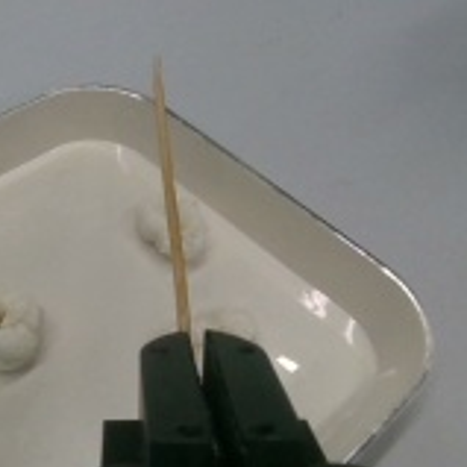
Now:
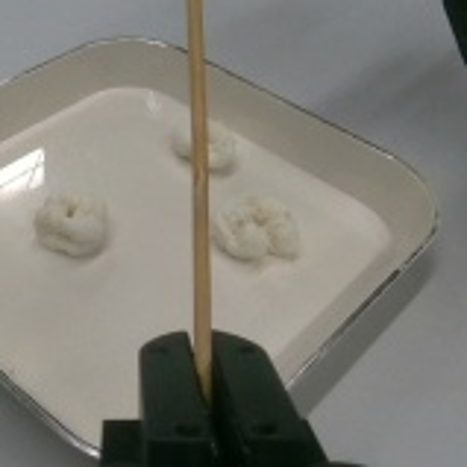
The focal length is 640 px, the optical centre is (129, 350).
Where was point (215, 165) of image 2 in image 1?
[186, 253]
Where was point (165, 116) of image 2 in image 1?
[135, 183]
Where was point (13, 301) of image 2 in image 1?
out of view
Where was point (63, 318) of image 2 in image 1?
out of view
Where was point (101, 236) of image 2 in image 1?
[32, 351]
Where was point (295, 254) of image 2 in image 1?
hidden
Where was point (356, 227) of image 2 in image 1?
[339, 347]
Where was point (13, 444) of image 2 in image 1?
out of view
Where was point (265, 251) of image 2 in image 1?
hidden
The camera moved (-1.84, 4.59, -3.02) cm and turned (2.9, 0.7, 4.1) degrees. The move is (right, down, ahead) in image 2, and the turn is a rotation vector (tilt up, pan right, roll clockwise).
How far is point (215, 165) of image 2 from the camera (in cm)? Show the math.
In image 1: (186, 253)
Lens distortion: small
Corrected for the turn = (186, 253) rotated by (-2.9, -0.7, -4.1) degrees = (172, 282)
Disparity in y = 282 - 165 = 117 px
Pixels from centre = 282 - 350 = -68 px
Depth = (focal length * move down - pixels from centre * move ahead) / disparity = (640 * 4.59 - (-68) * (-3.02)) / 117 = (2937.6 - 205.36) / 117 = 2732.24 / 117 = 23.4 cm
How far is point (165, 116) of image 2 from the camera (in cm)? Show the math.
In image 1: (135, 183)
Lens distortion: small
Corrected for the turn = (135, 183) rotated by (-2.9, -0.7, -4.1) degrees = (116, 217)
Disparity in y = 217 - 116 = 101 px
Pixels from centre = 217 - 350 = -133 px
Depth = (focal length * move down - pixels from centre * move ahead) / disparity = (640 * 4.59 - (-133) * (-3.02)) / 101 = (2937.6 - 401.66) / 101 = 2535.94 / 101 = 25.1 cm
